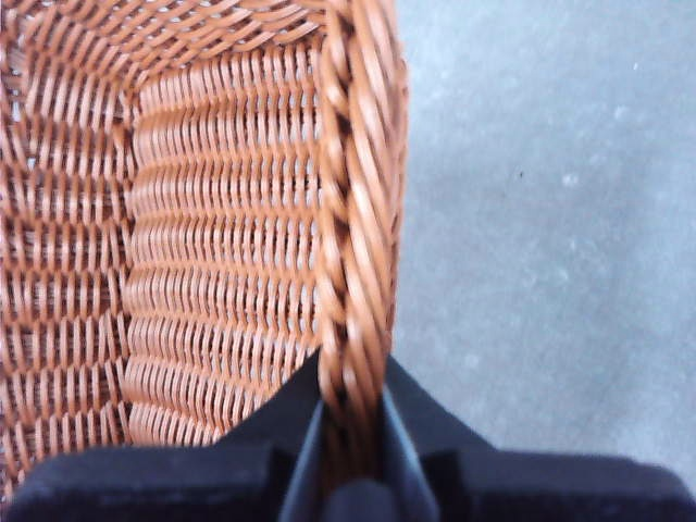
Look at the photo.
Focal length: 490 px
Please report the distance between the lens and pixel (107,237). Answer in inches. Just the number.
8.7

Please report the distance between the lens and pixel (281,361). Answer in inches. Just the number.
6.8

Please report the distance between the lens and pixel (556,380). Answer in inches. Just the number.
14.5

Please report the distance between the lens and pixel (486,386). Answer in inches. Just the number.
14.7

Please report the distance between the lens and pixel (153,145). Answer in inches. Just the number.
8.7

